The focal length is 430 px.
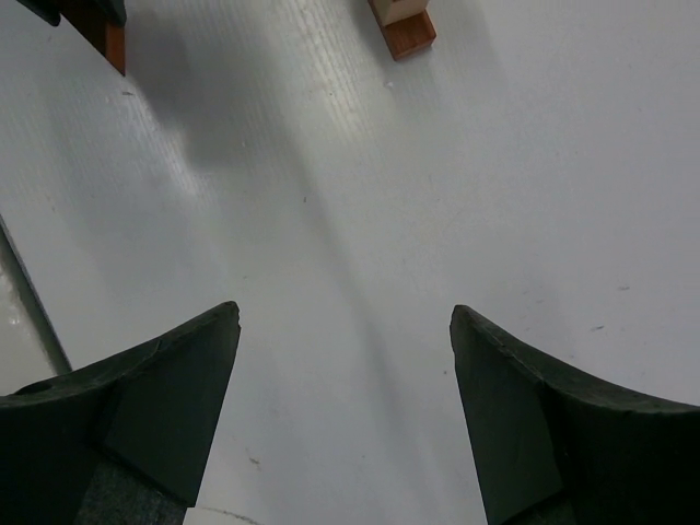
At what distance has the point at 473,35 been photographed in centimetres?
30.1

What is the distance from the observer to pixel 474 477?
13.07 inches

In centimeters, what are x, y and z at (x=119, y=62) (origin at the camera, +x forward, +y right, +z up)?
(25.9, -14.6, 12.0)

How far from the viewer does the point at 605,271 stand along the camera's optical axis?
0.325 metres

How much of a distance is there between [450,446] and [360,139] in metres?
0.240

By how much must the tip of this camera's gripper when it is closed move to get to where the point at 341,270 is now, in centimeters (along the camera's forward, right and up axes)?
(15.9, -0.7, 1.1)

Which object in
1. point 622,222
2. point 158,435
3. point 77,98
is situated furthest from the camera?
point 622,222

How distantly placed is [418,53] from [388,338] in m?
0.204

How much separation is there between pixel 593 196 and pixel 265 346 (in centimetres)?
26.7

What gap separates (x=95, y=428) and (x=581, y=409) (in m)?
0.077

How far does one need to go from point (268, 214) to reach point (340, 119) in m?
0.083

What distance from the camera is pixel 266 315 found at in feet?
1.007

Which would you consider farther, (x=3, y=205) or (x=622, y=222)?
(x=622, y=222)

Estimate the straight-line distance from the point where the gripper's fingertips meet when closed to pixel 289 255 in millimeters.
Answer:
163

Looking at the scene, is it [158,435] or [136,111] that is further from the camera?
[136,111]

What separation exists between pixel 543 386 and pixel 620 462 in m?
0.024

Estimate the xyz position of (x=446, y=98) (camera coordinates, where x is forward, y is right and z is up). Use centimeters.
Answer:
(30.3, 6.2, 11.4)

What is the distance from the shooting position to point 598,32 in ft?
1.010

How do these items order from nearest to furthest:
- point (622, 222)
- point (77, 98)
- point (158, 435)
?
point (158, 435), point (77, 98), point (622, 222)

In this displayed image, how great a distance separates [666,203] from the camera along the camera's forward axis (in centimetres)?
32.4

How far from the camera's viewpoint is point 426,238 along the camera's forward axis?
31.1 centimetres

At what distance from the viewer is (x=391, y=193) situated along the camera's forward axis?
0.306 metres

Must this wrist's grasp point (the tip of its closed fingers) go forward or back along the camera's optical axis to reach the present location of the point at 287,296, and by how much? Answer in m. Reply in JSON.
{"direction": "forward", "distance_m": 0.158}

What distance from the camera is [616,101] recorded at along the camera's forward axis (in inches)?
12.35

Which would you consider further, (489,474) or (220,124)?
(220,124)

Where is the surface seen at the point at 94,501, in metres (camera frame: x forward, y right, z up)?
(0.073, -0.045, -0.041)

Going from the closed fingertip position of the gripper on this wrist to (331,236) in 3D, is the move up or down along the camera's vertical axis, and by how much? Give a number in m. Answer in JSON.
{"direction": "up", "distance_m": 0.035}
